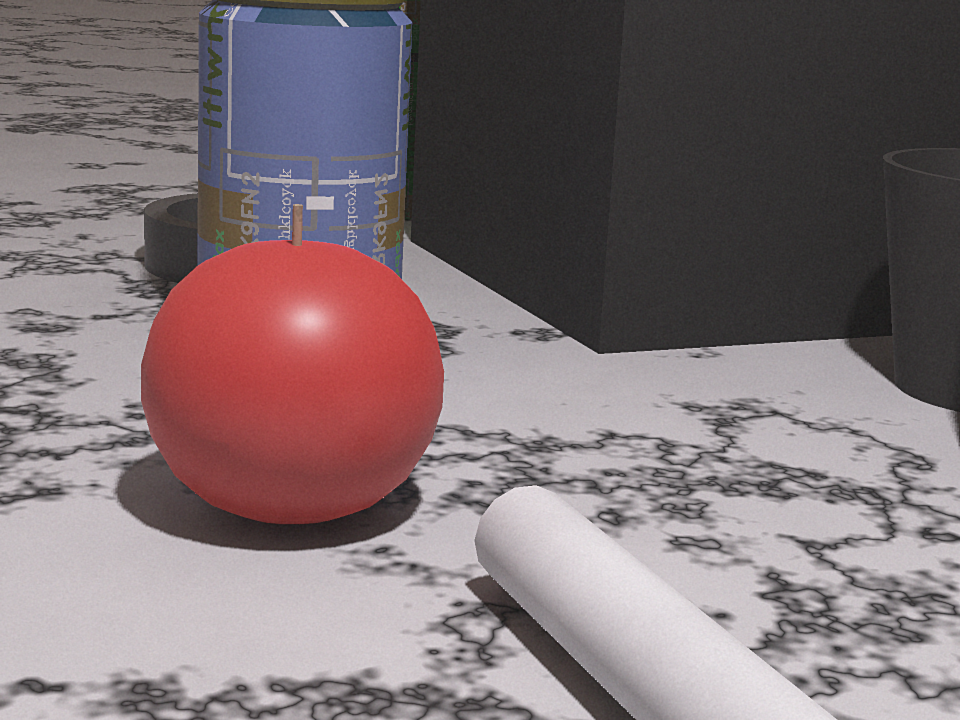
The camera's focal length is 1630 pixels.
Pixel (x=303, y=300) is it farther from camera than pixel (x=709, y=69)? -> nope
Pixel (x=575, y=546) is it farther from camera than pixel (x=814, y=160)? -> nope
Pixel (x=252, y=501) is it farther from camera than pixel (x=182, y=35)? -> nope
